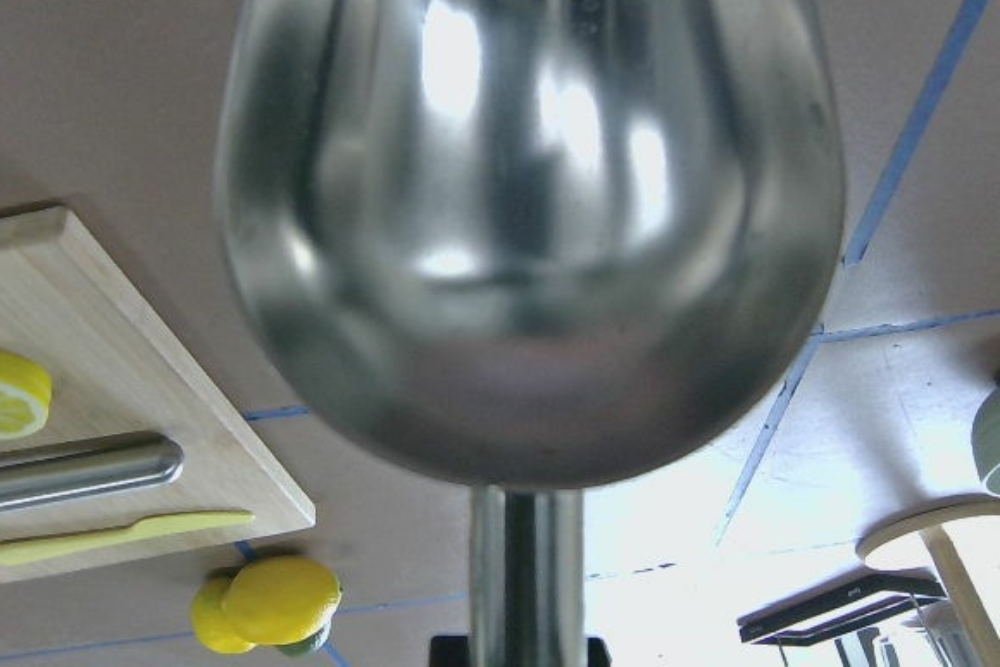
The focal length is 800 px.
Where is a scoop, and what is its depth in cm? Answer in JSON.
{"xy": [530, 166], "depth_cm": 9.5}
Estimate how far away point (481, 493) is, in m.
0.107
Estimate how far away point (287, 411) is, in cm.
46.7
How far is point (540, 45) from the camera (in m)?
0.097
